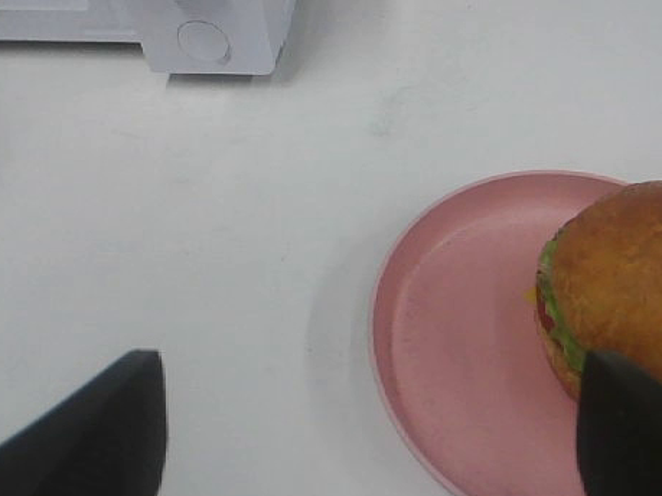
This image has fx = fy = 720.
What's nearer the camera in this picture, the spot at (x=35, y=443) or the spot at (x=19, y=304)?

In the comparison between the spot at (x=35, y=443) and the spot at (x=19, y=304), the closer to the camera is the spot at (x=35, y=443).

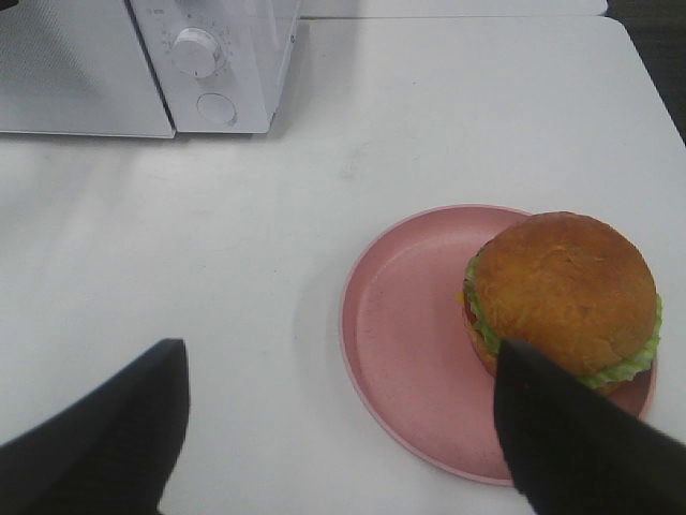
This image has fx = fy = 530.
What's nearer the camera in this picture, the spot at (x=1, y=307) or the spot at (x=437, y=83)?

In the comparison between the spot at (x=1, y=307) and the spot at (x=437, y=83), the closer to the camera is the spot at (x=1, y=307).

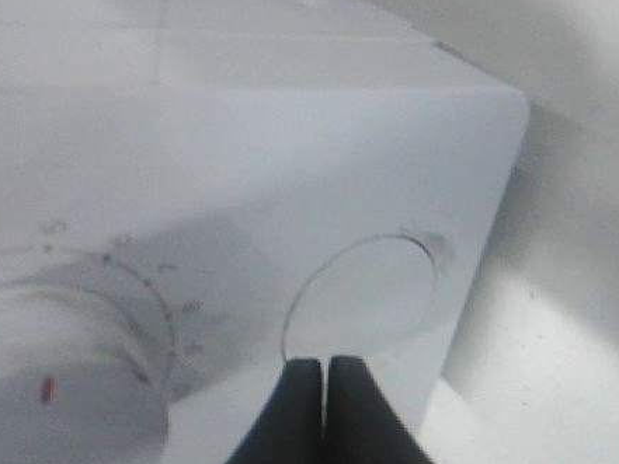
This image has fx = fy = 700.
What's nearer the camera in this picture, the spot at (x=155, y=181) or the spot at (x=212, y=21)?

In the comparison between the spot at (x=155, y=181) and the spot at (x=212, y=21), the closer to the camera is the spot at (x=155, y=181).

